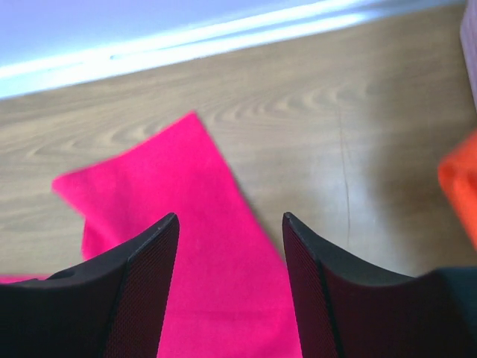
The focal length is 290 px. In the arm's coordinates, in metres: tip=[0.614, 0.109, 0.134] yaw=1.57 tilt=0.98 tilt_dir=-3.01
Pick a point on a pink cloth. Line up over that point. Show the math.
Pink cloth: pixel (231, 303)
Spot straight below the gripper: (258, 214)
Gap right in the image ≈ -0.025 m
Gap up in the image ≈ -0.077 m
Image right, in the arm's axes = (cos(yaw), sin(yaw)) = (cos(1.57), sin(1.57)) = (0.001, 1.000)
Image up, in the arm's axes = (-sin(yaw), cos(yaw)) = (-1.000, 0.001)
Move = gap right * image right + gap up * image up = -0.025 * (0.001, 1.000) + (-0.077) * (-1.000, 0.001) = (0.077, -0.025) m
Target = tip + move = (0.614, 0.109) + (0.077, -0.025) = (0.691, 0.084) m
Distance to move = sqrt(0.077^2 + (-0.025)^2) = 0.081 m
Lined up already (within 0.02 m)? 0.081 >= 0.02, so no
